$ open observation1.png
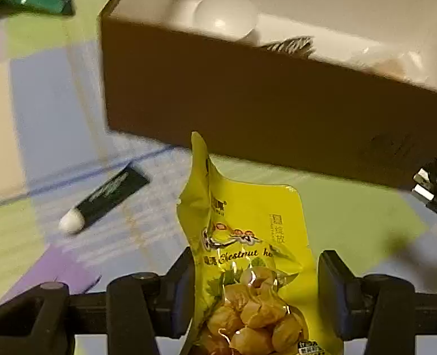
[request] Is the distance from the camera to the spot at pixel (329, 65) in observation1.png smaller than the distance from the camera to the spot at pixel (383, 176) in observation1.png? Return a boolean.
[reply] true
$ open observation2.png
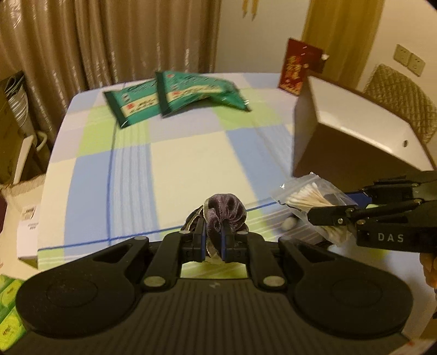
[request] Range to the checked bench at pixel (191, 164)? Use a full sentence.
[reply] The depth at the checked bench at pixel (191, 164) is 12.7 in.
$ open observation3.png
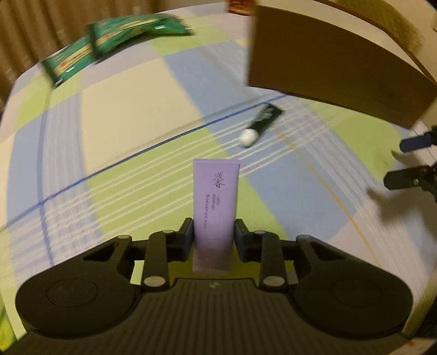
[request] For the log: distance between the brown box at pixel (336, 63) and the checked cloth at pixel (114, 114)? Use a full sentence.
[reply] The real-world distance between the brown box at pixel (336, 63) and the checked cloth at pixel (114, 114) is approximately 10.9 in.
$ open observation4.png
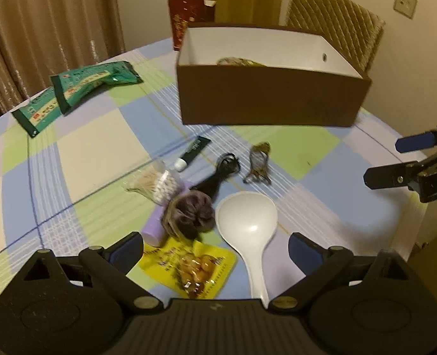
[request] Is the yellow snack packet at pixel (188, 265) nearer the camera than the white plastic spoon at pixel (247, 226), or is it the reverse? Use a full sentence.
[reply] Between the white plastic spoon at pixel (247, 226) and the yellow snack packet at pixel (188, 265), the nearer to the camera turns out to be the yellow snack packet.
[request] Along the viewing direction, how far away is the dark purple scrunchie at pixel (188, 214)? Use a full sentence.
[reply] The depth at the dark purple scrunchie at pixel (188, 214) is 9.7 in.
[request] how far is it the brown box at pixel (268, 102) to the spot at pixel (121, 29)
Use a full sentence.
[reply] A straight line from the brown box at pixel (268, 102) to the spot at pixel (121, 29) would be 49.2 in long.
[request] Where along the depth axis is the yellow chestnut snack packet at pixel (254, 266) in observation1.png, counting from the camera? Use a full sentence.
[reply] As far as I can tell, the yellow chestnut snack packet at pixel (254, 266) in observation1.png is 5.9 in from the camera.
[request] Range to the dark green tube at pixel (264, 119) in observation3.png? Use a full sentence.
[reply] Relative to the camera, the dark green tube at pixel (264, 119) in observation3.png sits at a depth of 8.7 in.
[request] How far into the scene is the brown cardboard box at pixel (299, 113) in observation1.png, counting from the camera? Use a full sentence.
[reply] Measured from the camera, the brown cardboard box at pixel (299, 113) in observation1.png is 11.6 in away.
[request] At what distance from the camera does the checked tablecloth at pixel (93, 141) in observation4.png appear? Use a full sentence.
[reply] Looking through the camera, the checked tablecloth at pixel (93, 141) in observation4.png is about 14.8 in away.
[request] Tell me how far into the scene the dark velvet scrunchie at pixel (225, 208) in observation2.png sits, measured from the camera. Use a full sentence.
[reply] The range from the camera to the dark velvet scrunchie at pixel (225, 208) in observation2.png is 5.3 in.
